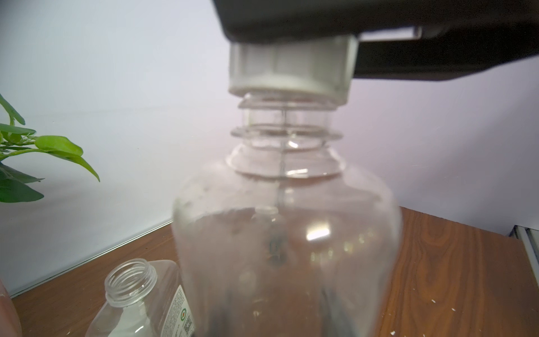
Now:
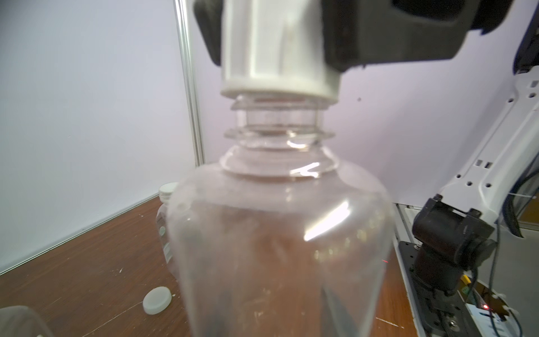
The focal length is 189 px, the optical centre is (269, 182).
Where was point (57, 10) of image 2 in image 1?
[203, 36]
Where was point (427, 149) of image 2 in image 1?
out of view
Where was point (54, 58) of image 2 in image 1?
[197, 73]
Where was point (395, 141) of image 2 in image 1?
out of view
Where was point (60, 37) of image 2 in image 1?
[202, 56]
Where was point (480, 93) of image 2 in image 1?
out of view
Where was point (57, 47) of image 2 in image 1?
[199, 64]
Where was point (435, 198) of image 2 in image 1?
moved
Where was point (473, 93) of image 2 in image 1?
out of view
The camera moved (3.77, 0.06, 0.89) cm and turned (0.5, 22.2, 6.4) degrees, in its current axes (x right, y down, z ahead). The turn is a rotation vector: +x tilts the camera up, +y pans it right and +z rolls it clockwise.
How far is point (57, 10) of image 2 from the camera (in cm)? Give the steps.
Match in image 1: (203, 36)
Lens distortion: small, but non-square pixels can throw off triangulation
Estimated depth ≈ 38.1 cm
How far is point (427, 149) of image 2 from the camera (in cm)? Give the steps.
Match in image 1: out of view, so can't triangulate
Estimated depth ≈ 50.5 cm
